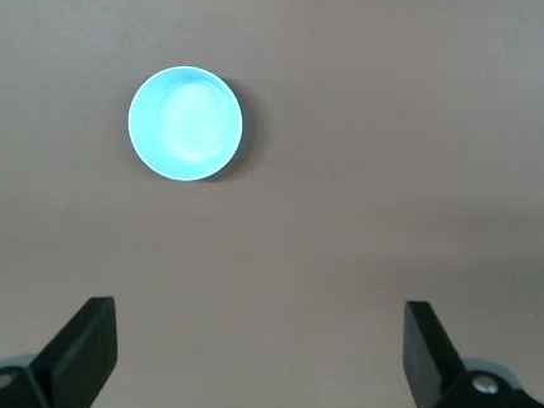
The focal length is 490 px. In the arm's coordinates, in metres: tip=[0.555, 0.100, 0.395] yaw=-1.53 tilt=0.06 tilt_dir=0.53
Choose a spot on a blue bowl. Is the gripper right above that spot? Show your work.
Blue bowl: pixel (185, 120)
Spot straight below the gripper: (295, 162)
Offset right in the picture ~ -0.123 m
Offset up in the picture ~ 0.049 m
Picture right, in the arm's axes = (cos(yaw), sin(yaw)) = (cos(-1.53), sin(-1.53)) = (0.041, -0.999)
Picture up, in the arm's axes = (-sin(yaw), cos(yaw)) = (0.999, 0.041)
Move = offset right * picture right + offset up * picture up = -0.123 * (0.041, -0.999) + 0.049 * (0.999, 0.041) = (0.044, 0.125) m
Target = tip + move = (0.555, 0.100) + (0.044, 0.125) = (0.599, 0.225) m
Distance to move = sqrt(0.044**2 + 0.125**2) = 0.133 m
Lined up (within 0.02 m)? 0.133 >= 0.02, so no
